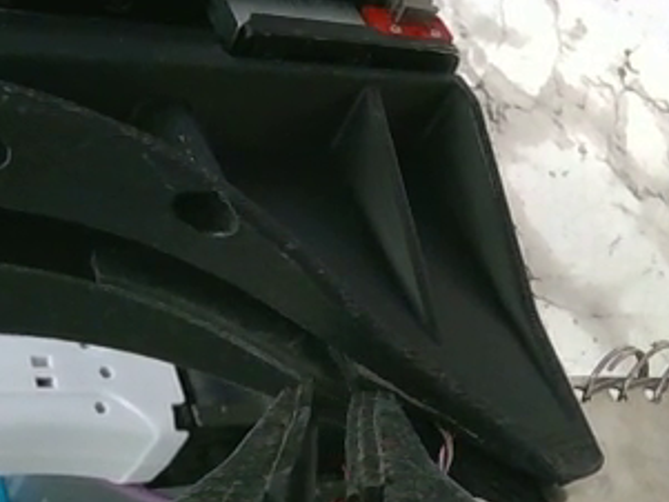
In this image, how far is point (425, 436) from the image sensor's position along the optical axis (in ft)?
0.49

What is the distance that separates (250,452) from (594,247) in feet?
1.17

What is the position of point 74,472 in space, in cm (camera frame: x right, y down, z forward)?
(-11.9, 10.2, 40.1)

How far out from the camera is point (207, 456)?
43.0cm

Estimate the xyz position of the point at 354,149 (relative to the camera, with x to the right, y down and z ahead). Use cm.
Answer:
(0.4, -1.9, 16.5)

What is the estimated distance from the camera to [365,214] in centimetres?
16.3

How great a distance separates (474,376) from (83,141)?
74 mm

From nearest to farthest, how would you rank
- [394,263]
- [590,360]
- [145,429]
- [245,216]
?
[245,216], [394,263], [145,429], [590,360]

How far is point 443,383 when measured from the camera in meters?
0.14

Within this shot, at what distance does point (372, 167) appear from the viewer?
0.531 feet

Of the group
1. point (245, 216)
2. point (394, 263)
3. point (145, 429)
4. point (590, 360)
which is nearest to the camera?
point (245, 216)

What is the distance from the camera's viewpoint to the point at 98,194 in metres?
0.13

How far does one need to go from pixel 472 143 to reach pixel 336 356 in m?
0.05

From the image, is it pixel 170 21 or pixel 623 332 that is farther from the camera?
pixel 623 332

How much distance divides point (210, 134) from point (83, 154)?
0.03 metres

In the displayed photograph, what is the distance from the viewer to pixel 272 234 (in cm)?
13.8

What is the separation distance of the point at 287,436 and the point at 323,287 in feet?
0.10

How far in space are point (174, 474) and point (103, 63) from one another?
1.082ft

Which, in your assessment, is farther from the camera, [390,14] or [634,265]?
[634,265]

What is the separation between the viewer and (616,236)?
43.0 cm

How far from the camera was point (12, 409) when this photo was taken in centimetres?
36.7

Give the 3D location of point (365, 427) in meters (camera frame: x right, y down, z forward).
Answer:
(0.004, 0.024, 0.120)

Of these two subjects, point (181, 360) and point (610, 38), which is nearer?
point (181, 360)
